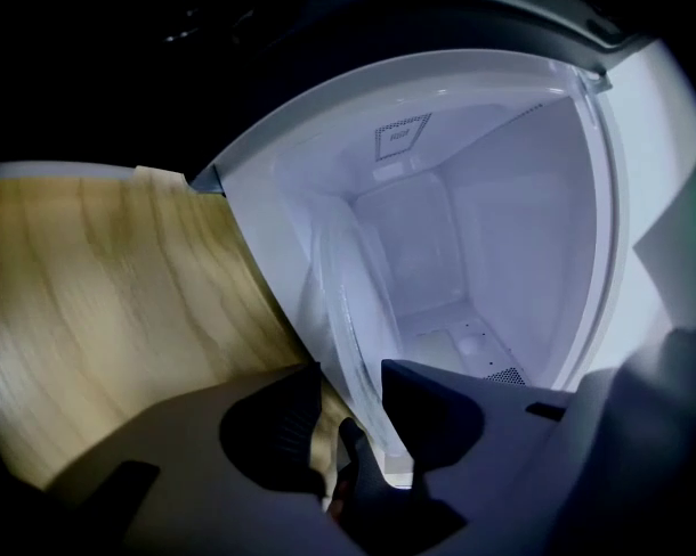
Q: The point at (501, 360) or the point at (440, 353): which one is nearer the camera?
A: the point at (501, 360)
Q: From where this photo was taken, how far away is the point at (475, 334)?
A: about 24.7 cm
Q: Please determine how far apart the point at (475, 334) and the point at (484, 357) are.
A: about 4.9 cm
